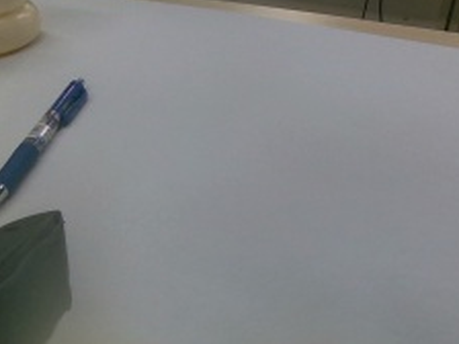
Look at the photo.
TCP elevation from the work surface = 7 centimetres.
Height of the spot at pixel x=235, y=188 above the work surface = 0 centimetres.
